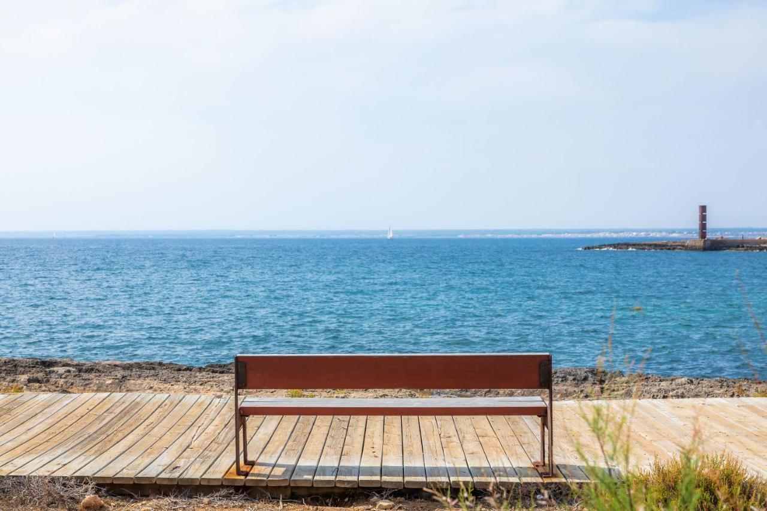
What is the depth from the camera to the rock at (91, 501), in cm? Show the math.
Edges: (79, 504), (104, 504)
True size parallel to the image plane ≈ 15.8 cm
Size in pixels = 104 − 79 = 25 px
Focal length ≈ 610 px
Distance = focal length × true size / size in pixels = 610 × 15.8 / 25 = 385.5 cm
